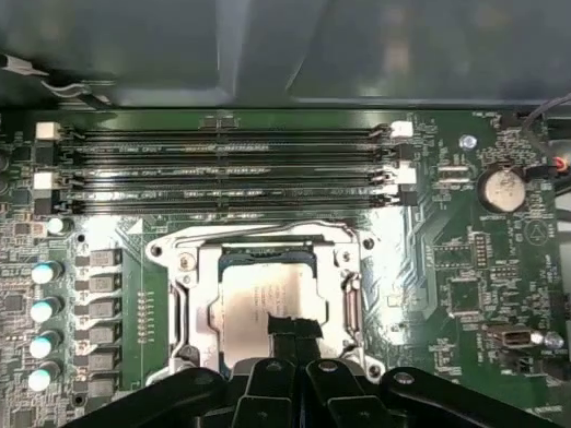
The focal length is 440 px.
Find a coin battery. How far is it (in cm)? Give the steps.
Location: (502, 189)
Edges: (501, 163), (501, 212)
Apparent size = 212 - 163 = 49 px
Real size ~ 2.3 cm
Depth = focal length * real size / apparent size = 440 * 2.3 / 49 = 20.7 cm
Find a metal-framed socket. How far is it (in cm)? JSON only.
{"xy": [173, 281], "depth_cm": 18.5}
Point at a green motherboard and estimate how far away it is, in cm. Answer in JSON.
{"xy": [443, 264], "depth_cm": 20.3}
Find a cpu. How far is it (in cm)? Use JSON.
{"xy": [254, 299], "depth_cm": 18.4}
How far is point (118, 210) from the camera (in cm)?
18.9
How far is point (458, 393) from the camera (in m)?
0.10
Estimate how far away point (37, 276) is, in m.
0.17
